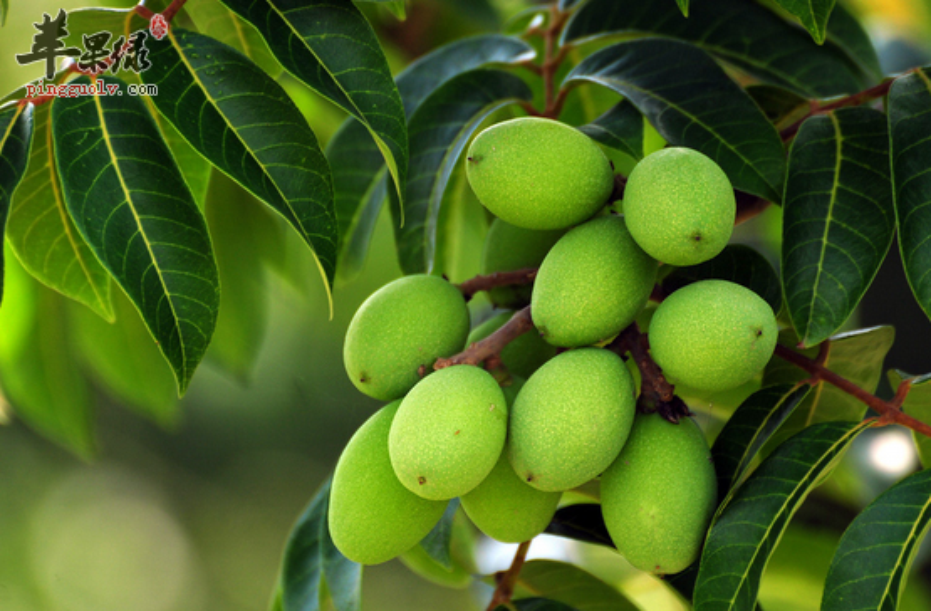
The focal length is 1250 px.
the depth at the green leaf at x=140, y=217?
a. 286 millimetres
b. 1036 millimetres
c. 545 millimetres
a

